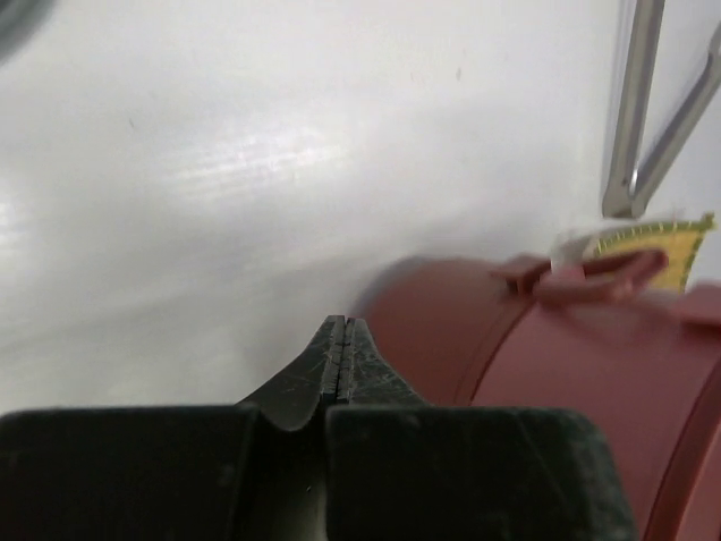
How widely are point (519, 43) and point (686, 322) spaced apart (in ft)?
0.732

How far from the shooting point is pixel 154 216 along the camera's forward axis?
0.600 ft

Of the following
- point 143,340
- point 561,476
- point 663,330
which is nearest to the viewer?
point 561,476

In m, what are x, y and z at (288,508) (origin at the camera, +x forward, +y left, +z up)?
(0.055, 0.009, -0.030)

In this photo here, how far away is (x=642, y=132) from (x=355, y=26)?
0.258 m

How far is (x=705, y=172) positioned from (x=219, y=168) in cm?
51.8

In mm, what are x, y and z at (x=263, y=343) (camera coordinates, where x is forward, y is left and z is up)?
(218, 48, -36)

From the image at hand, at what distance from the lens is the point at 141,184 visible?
0.179 m

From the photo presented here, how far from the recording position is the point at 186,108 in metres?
0.184

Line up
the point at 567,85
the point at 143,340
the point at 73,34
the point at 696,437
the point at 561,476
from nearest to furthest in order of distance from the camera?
the point at 561,476 → the point at 696,437 → the point at 73,34 → the point at 143,340 → the point at 567,85

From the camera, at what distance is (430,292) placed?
0.217 m

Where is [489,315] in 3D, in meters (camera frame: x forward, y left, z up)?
(0.179, -0.052, -0.018)

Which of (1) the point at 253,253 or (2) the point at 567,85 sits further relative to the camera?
(2) the point at 567,85

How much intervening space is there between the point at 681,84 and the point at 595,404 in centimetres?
41.5

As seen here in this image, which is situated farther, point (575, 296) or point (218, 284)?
point (218, 284)

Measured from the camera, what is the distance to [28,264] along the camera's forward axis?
0.531 ft

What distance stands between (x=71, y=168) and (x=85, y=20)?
2.10 inches

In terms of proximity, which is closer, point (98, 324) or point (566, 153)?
point (98, 324)

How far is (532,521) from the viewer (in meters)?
0.029

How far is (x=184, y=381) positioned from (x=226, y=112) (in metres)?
0.120

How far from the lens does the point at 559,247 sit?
0.343m

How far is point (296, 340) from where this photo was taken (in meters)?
0.228

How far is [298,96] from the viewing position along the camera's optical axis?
0.210m
